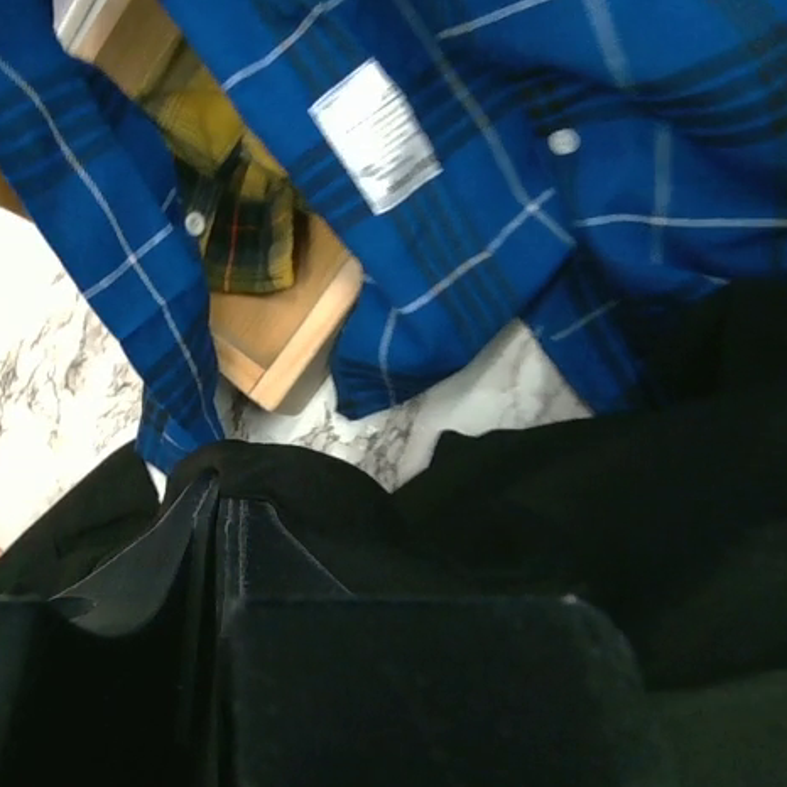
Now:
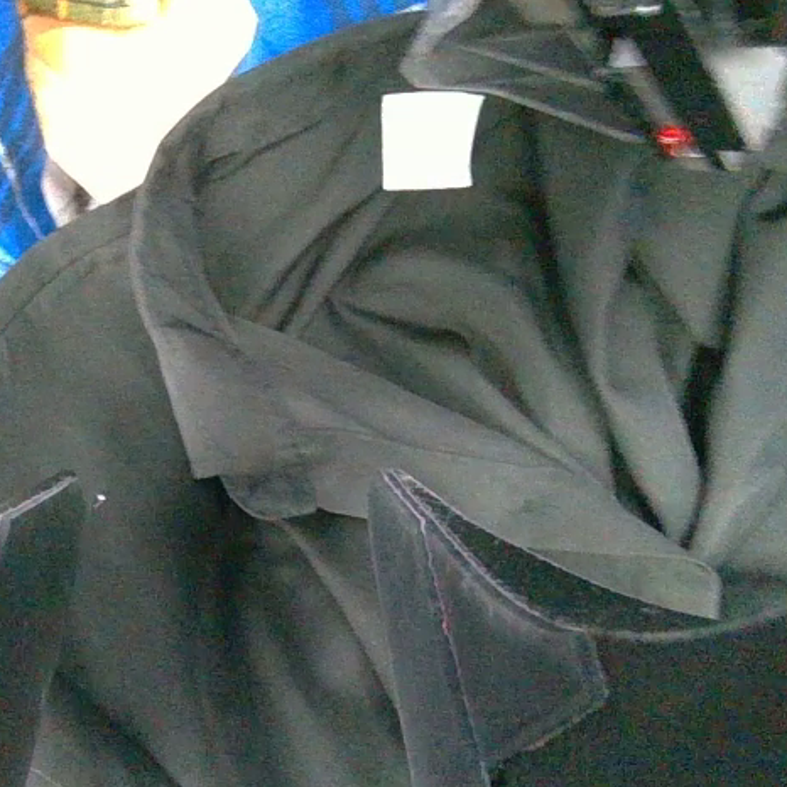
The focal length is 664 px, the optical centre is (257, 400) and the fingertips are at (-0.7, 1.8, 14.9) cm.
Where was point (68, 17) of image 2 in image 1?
[229, 290]
